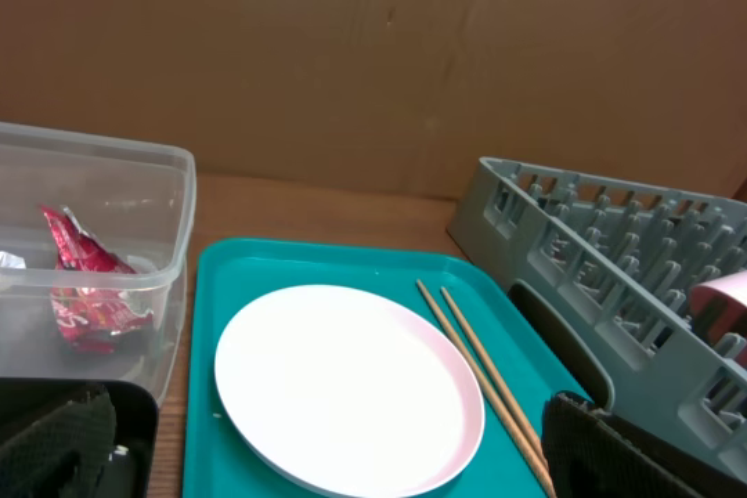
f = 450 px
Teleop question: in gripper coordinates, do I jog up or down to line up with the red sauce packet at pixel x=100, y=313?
down
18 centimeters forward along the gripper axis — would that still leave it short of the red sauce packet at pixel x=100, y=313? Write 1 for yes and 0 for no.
0
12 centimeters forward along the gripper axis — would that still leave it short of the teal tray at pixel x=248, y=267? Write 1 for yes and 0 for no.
1
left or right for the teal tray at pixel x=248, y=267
left
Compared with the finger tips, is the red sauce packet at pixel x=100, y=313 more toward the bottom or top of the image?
top
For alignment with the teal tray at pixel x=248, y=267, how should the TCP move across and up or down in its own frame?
7.7 centimeters to the left, 12.8 centimeters down
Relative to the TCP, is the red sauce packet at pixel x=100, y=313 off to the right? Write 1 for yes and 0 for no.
0
